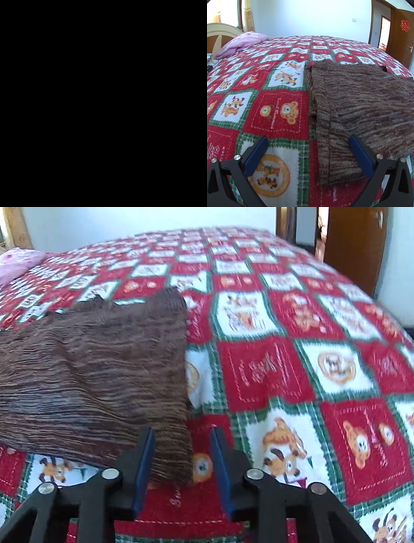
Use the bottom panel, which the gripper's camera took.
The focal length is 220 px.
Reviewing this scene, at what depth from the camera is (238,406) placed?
0.589 ft

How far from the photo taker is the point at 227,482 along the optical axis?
7.3 cm

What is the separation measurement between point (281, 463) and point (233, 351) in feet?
0.428

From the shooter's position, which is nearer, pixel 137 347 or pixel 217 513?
pixel 217 513

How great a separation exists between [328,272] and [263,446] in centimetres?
52.6

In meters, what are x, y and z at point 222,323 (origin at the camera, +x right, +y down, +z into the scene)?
(0.021, -0.066, 0.272)

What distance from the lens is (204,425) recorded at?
16.7 centimetres

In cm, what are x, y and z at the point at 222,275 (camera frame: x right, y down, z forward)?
(3.5, -20.0, 40.2)

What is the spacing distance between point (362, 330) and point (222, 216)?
2075 mm

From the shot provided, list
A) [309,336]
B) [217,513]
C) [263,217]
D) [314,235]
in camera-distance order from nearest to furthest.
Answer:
[217,513]
[309,336]
[263,217]
[314,235]

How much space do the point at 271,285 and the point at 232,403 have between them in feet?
0.907

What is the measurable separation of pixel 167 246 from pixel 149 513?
2.523ft

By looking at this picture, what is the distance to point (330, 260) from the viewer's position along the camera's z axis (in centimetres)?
214.9

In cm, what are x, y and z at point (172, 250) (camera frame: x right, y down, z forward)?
(-9.6, -38.6, 58.5)

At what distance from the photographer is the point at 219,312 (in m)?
0.293

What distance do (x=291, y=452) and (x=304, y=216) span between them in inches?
173.26

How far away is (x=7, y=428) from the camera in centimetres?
14.6

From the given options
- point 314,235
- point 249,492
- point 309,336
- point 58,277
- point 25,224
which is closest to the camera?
point 249,492

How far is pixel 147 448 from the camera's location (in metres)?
0.092

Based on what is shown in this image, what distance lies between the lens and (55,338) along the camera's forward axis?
23.7 cm

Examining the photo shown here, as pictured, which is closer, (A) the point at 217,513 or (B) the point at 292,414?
(A) the point at 217,513

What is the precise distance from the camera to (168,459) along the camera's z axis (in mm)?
127

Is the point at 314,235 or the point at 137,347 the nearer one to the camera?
the point at 137,347
